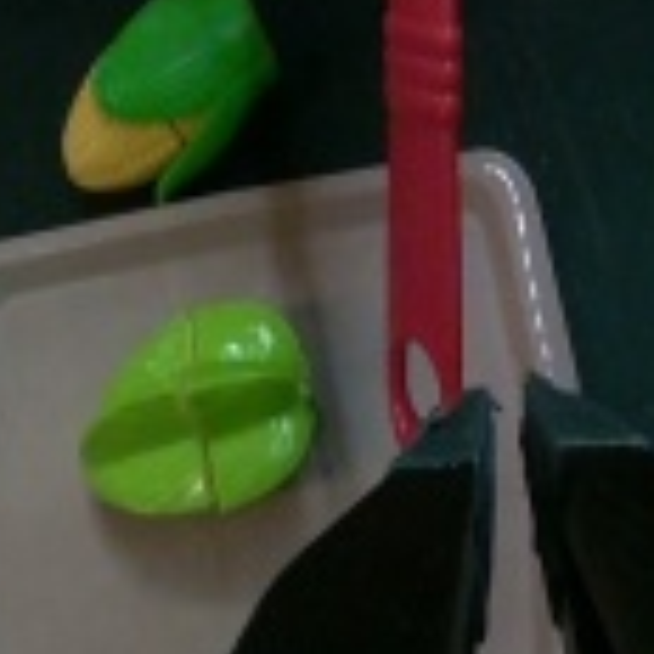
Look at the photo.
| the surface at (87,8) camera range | 0.32 m |
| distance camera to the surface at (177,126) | 0.28 m |
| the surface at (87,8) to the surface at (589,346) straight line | 0.19 m |
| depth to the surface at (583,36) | 0.29 m |
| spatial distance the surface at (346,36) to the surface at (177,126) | 0.06 m |
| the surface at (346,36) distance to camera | 0.30 m |
